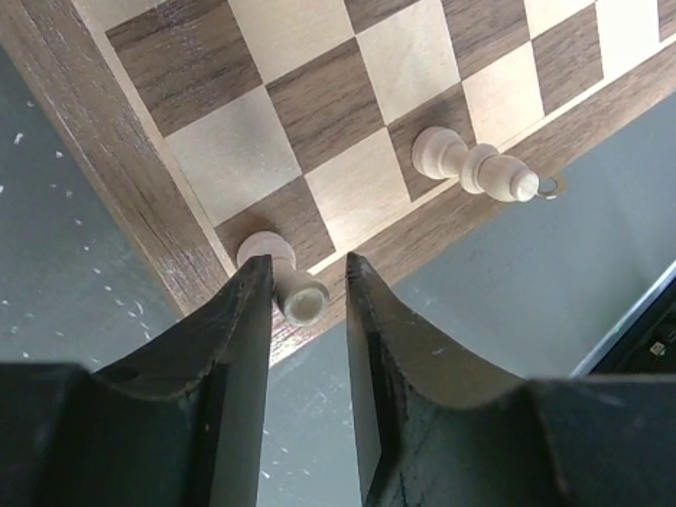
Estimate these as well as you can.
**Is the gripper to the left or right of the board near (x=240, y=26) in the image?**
right

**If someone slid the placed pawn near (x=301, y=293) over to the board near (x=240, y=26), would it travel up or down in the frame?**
up

